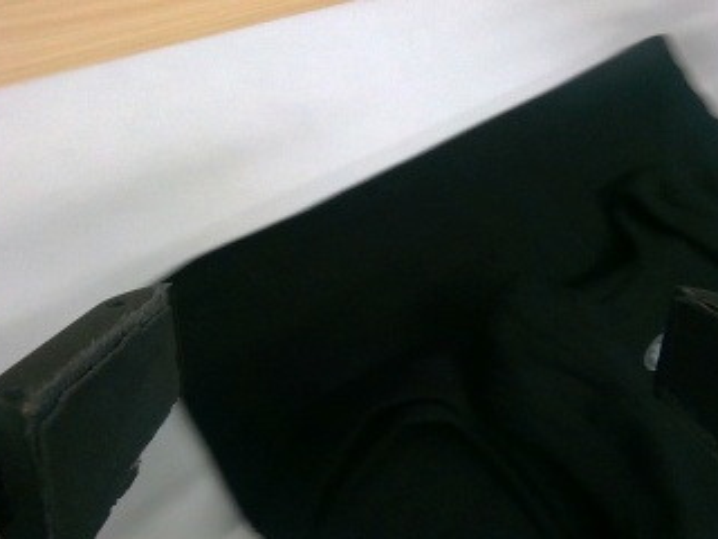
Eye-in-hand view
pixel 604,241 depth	23.9 cm
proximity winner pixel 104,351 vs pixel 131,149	pixel 104,351
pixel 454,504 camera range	16.5 cm
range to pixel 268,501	15.3 cm
